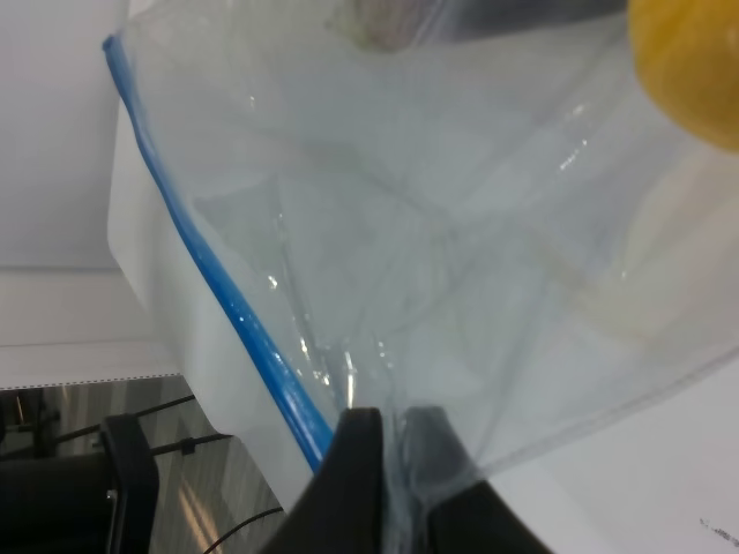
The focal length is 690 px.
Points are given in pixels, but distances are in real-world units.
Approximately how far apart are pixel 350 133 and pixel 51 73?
47.7 centimetres

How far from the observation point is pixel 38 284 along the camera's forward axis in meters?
0.88

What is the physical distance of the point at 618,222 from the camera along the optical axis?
10.54 inches

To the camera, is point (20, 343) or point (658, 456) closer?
point (658, 456)

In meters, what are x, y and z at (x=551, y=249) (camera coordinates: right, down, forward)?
(0.076, -0.013, 0.289)

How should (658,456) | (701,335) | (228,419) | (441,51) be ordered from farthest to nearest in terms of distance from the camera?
1. (228,419)
2. (441,51)
3. (701,335)
4. (658,456)

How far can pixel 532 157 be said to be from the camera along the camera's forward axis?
30.1 cm

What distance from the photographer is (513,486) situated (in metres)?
0.29

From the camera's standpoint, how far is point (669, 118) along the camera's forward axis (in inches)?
9.87

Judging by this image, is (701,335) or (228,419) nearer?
(701,335)

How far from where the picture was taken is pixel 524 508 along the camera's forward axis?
29.0 cm

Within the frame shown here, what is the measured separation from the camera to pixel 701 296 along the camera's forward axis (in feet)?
0.79

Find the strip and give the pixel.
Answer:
(232, 313)

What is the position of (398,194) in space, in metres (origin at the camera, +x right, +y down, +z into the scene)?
(0.016, -0.046, 0.365)

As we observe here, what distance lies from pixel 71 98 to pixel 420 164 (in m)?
0.56

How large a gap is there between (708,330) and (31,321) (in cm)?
85.9

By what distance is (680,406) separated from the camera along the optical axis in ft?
0.77

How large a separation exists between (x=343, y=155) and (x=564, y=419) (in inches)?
7.87
